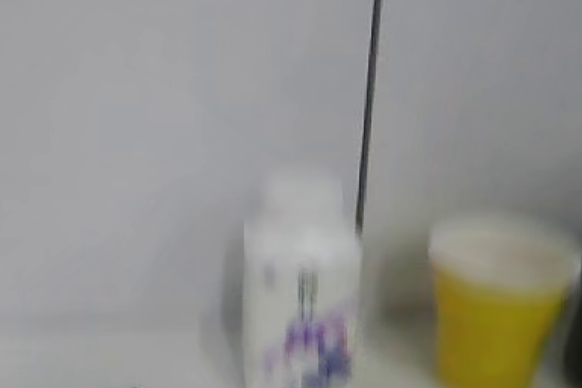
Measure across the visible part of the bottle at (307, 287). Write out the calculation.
True size ≈ 5.6 cm
Endpoints: (244, 287), (358, 287)
Apparent size = 358 - 244 = 114 px
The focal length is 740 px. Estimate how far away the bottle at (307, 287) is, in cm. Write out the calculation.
Distance from the camera = focal length * true size / apparent size = 740 * 5.6 / 114 = 36.4 cm
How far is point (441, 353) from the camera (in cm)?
40.8
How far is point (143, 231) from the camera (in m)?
0.452
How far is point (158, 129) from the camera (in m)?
0.426
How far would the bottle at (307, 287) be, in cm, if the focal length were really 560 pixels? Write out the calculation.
Distance from the camera = focal length * true size / apparent size = 560 * 5.6 / 114 = 27.5 cm
